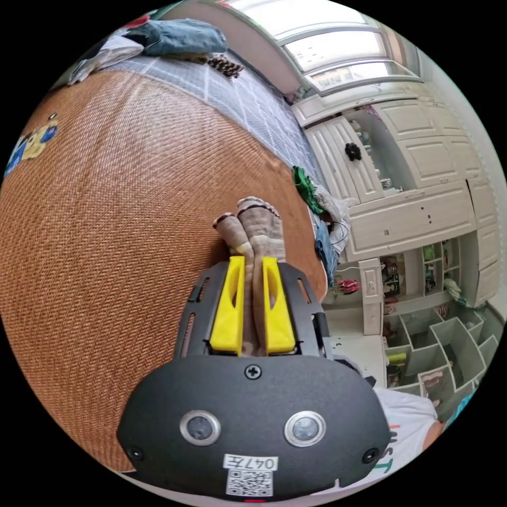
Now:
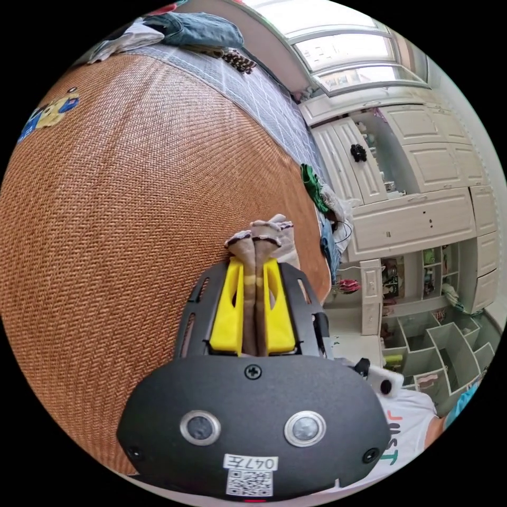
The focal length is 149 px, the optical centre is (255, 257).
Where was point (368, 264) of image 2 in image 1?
[367, 264]
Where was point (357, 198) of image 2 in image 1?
[353, 198]
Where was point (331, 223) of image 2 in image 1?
[327, 224]
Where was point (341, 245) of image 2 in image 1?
[338, 246]
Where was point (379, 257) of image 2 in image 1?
[378, 256]
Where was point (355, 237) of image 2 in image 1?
[353, 237]
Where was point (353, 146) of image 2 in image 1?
[347, 145]
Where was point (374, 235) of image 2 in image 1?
[370, 233]
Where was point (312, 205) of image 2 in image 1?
[305, 208]
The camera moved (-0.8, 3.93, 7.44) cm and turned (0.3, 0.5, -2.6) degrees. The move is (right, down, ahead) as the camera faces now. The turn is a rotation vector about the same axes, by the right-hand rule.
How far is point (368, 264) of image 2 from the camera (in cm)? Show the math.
Match in image 1: (367, 264)
Lens distortion: too large to triangulate
Depth by eye ~ 159.9 cm
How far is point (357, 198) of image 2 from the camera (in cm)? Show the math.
Match in image 1: (353, 198)
Lens distortion: too large to triangulate
Depth by eye ~ 160.8 cm
